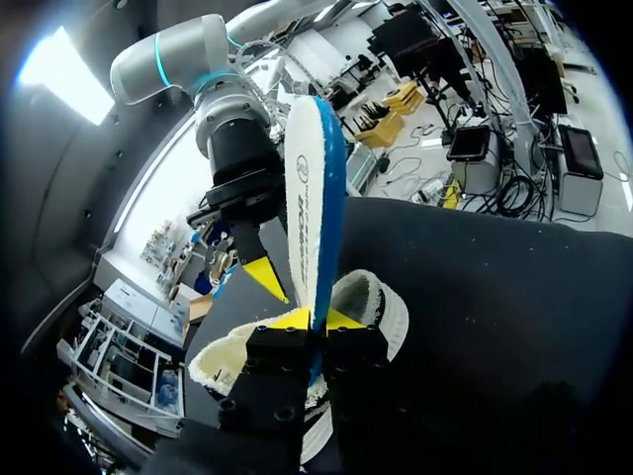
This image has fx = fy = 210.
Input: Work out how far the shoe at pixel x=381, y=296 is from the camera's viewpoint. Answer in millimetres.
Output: 133
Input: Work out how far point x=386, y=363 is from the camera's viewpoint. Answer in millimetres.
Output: 66
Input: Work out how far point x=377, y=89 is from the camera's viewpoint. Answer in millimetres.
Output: 3784
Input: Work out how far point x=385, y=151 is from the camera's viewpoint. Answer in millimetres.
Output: 1873
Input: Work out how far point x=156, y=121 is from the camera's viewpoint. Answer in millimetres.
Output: 2924
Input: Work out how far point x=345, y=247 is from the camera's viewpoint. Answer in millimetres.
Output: 289
